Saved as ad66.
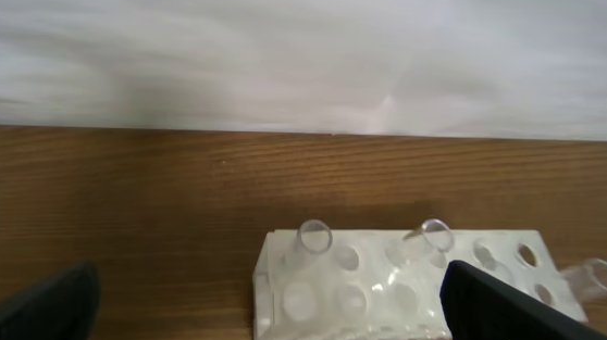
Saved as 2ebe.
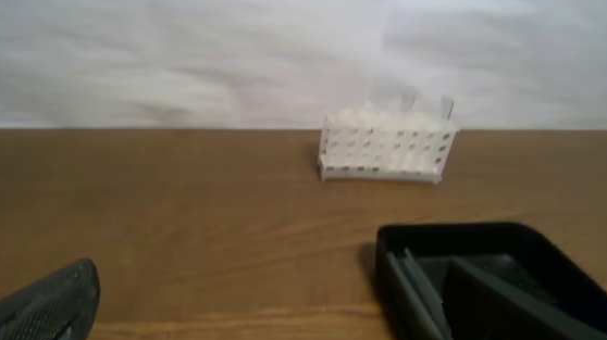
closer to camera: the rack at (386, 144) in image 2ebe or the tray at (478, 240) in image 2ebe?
Going with the tray.
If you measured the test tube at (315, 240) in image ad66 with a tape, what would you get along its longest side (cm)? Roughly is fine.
Best guess, 3cm.
